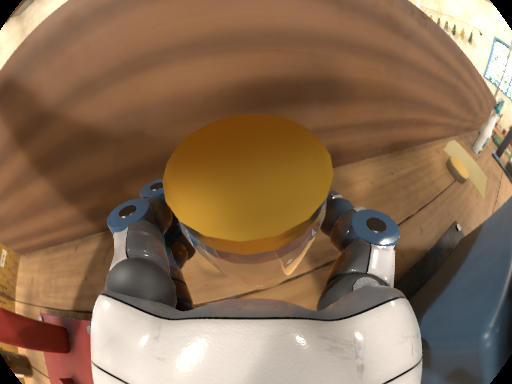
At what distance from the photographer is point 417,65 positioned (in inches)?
5.70

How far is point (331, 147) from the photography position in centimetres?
23.8

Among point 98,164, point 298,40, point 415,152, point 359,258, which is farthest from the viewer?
point 415,152

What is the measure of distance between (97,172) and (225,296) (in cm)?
19.8

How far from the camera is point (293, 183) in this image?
0.06 m

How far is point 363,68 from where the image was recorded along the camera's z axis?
14.7cm

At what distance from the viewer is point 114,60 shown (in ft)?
0.27

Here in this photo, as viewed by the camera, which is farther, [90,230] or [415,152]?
[415,152]

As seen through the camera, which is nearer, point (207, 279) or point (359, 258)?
point (359, 258)

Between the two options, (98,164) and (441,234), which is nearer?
(98,164)

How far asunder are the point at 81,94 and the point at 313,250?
11.27 inches

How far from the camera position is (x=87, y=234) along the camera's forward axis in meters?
0.21

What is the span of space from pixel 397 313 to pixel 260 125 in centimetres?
8.8

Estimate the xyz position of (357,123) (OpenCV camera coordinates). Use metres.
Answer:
(0.141, -0.095, 0.214)

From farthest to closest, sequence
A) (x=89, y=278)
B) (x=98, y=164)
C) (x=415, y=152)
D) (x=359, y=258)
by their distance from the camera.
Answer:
(x=415, y=152)
(x=89, y=278)
(x=98, y=164)
(x=359, y=258)

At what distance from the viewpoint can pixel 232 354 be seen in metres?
0.02

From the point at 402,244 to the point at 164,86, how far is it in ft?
1.08

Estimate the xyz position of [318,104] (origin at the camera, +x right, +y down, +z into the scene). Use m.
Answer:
(0.068, -0.096, 0.176)

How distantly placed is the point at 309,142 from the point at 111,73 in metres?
0.15

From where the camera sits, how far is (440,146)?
0.33 metres

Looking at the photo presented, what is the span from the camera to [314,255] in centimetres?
19.9

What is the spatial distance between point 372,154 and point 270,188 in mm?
316

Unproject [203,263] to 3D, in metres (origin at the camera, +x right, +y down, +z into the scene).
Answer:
(-0.062, 0.085, 0.198)
